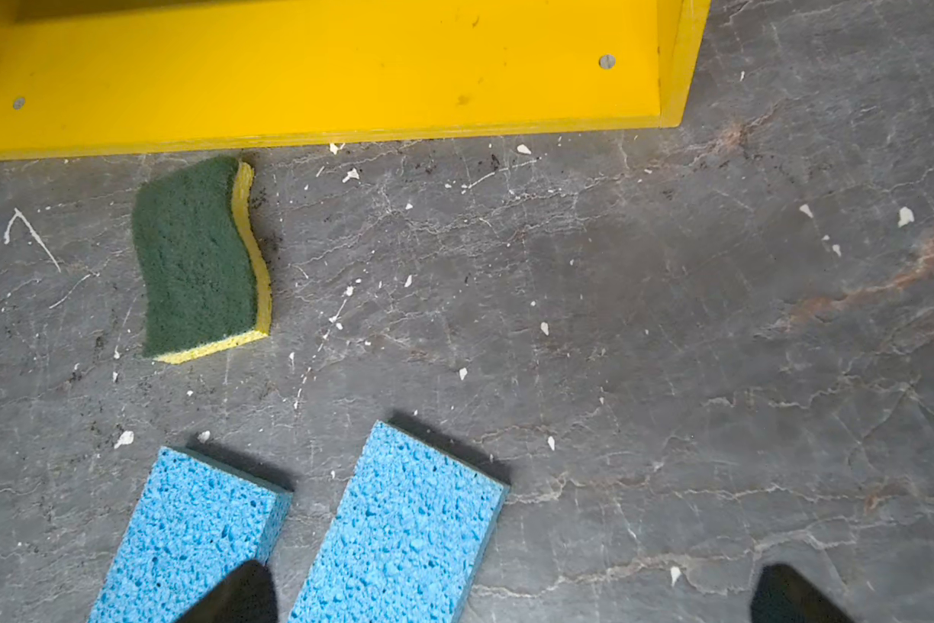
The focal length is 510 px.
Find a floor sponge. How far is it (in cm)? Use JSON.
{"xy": [205, 274], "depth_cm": 29.8}
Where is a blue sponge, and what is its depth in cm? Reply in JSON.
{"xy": [373, 618], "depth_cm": 24.3}
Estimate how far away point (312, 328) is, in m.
0.303
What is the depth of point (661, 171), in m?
0.295
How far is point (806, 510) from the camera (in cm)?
24.0
